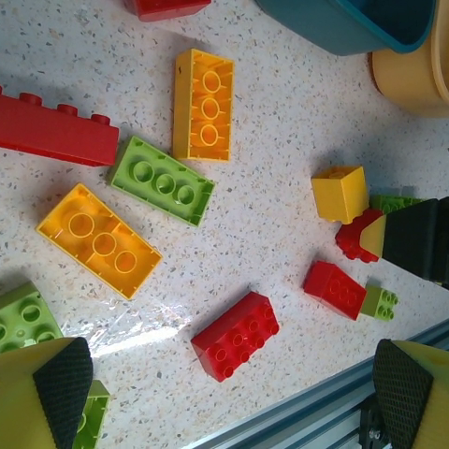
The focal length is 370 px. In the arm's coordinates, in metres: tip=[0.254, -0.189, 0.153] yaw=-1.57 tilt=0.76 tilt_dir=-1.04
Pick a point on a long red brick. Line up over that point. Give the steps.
Long red brick: at (36, 124)
Spot straight below the gripper: (84, 268)
Error right in the picture ≈ -0.022 m
Error up in the picture ≈ 0.070 m
Picture right, in the arm's axes = (cos(yaw), sin(yaw)) = (cos(-1.57), sin(-1.57)) = (0.001, -1.000)
Picture up, in the arm's axes = (-sin(yaw), cos(yaw)) = (1.000, 0.001)
Move = error right × picture right + error up × picture up = -0.022 × (0.001, -1.000) + 0.070 × (1.000, 0.001) = (0.070, 0.022) m
Target = tip + move = (0.254, -0.189) + (0.070, 0.022) = (0.324, -0.167) m
Length of the move = √(0.070² + 0.022²) = 0.073 m
Lined up already (within 0.02 m)? 0.073 ≥ 0.02, so no
